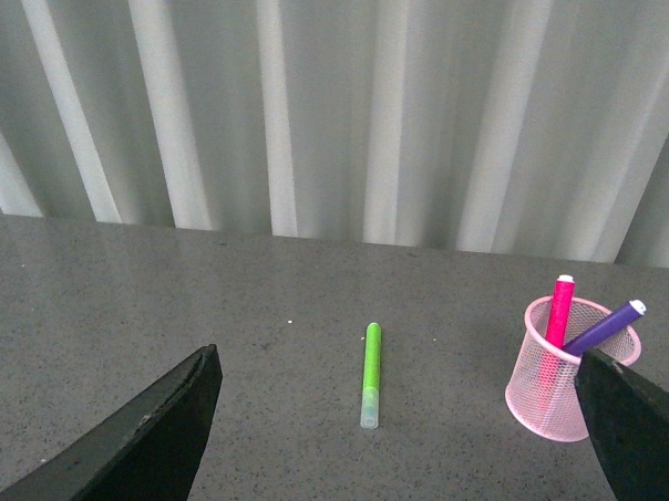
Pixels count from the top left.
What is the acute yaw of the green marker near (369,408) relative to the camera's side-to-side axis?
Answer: approx. 84 deg
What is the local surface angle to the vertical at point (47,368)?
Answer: approx. 90 deg
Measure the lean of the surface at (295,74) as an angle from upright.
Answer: approx. 2 deg
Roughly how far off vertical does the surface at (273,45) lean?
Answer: approx. 6 deg
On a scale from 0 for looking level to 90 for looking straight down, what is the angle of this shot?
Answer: approx. 29 deg
